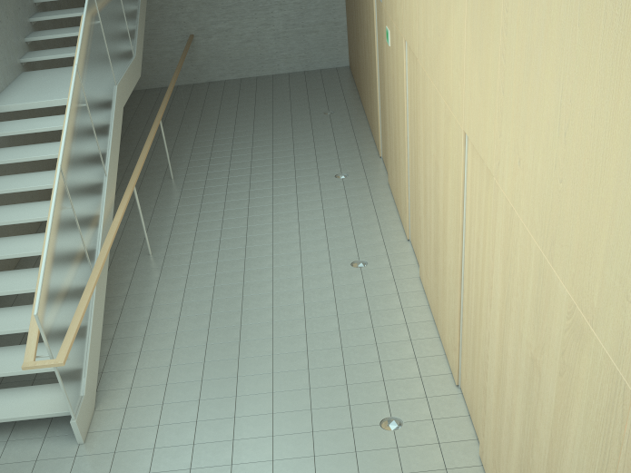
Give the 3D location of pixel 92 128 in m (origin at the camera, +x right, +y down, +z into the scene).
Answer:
(-2.22, -1.00, 8.50)

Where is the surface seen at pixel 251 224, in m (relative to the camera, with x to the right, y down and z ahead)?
(-0.81, -0.12, 10.30)

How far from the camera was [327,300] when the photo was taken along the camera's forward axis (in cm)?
817

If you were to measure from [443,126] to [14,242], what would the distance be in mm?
4440

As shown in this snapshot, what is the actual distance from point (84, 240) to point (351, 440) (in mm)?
3224

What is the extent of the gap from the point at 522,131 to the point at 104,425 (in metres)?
4.14

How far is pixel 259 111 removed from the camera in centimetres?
1518

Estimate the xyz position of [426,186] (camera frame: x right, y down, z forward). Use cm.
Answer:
(101, -42, 760)

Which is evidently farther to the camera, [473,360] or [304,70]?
[304,70]

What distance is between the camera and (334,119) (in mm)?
14225

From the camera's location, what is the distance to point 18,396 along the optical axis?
6686 mm

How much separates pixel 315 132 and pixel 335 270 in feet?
17.1

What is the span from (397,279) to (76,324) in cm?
353

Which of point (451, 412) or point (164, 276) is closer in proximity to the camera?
point (451, 412)

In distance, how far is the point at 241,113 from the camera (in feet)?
49.7

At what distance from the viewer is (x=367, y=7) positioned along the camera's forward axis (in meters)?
12.5

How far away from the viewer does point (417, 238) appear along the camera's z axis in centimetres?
872

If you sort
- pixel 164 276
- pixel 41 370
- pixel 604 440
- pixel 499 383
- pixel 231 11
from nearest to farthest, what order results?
pixel 604 440 → pixel 499 383 → pixel 41 370 → pixel 164 276 → pixel 231 11

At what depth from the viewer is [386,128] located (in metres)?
11.2

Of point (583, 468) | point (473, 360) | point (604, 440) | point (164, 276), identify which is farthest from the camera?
point (164, 276)

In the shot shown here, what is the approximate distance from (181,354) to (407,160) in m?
3.33

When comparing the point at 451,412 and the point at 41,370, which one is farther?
the point at 41,370

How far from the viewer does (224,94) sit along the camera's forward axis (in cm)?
1652
